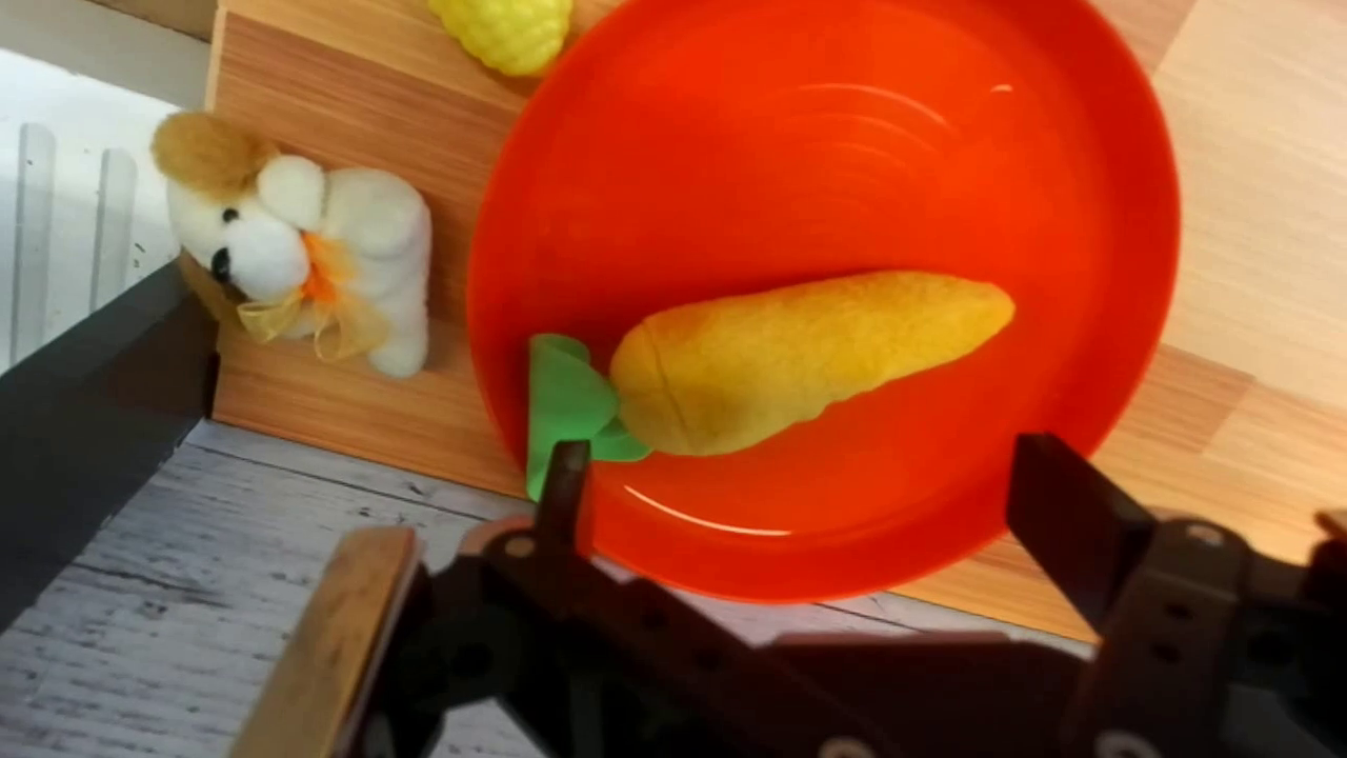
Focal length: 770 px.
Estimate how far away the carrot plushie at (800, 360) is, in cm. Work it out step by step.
Actual size ~ 13.1 cm
Endpoints: (531, 413), (1010, 320)
Apparent size = sqrt((1010 - 531)**2 + (413 - 320)**2) = 488 px
Distance = focal length * actual size / apparent size = 770 * 13.1 / 488 = 20.7 cm
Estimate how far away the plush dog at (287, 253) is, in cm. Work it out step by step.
Actual size ~ 4.2 cm
Endpoints: (259, 339), (317, 164)
Apparent size = sqrt((317 - 259)**2 + (339 - 164)**2) = 184 px
Distance = focal length * actual size / apparent size = 770 * 4.2 / 184 = 17.6 cm
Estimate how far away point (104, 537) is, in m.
0.174
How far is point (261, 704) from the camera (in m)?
0.084
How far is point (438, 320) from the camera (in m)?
0.217
